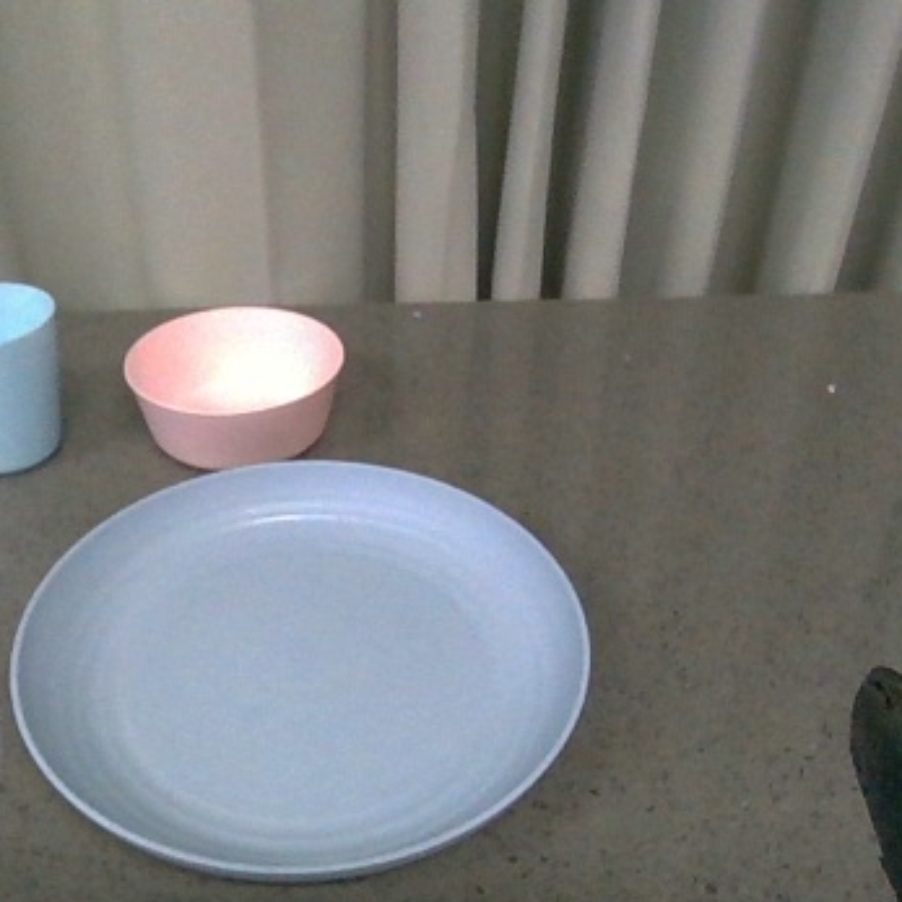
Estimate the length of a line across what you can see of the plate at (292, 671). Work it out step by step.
Actual span ≈ 21.6 cm
Edge pixels: (11, 670), (586, 670)
Span in pixels = 586 − 11 = 575 px
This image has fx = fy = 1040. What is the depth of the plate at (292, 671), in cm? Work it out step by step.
Distance from the camera = focal length × actual span ÷ span in pixels = 1040 × 21.6 ÷ 575 = 39.1 cm
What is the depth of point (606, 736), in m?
0.393
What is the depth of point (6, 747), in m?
0.394
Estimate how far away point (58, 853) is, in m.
0.354
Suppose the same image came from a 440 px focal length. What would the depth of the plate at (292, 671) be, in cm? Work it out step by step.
Distance from the camera = focal length × actual span ÷ span in pixels = 440 × 21.6 ÷ 575 = 16.5 cm
